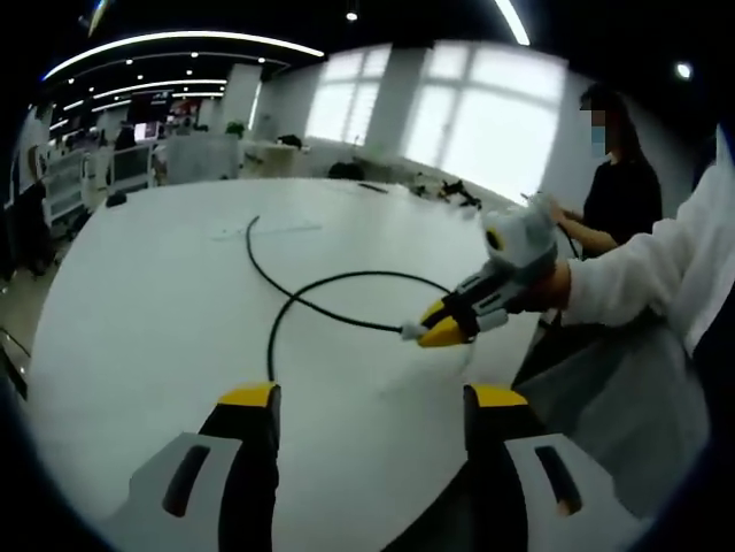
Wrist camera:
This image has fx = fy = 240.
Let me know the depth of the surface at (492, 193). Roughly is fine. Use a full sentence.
In this image, the depth of the surface at (492, 193) is roughly 83 inches.

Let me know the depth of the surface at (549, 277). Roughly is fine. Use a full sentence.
In this image, the depth of the surface at (549, 277) is roughly 9 inches.

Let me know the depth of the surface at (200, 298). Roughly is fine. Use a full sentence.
In this image, the depth of the surface at (200, 298) is roughly 12 inches.

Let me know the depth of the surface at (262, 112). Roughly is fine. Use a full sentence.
In this image, the depth of the surface at (262, 112) is roughly 183 inches.

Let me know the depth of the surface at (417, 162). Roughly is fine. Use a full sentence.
In this image, the depth of the surface at (417, 162) is roughly 102 inches.

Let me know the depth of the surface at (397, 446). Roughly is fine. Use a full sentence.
In this image, the depth of the surface at (397, 446) is roughly 8 inches.

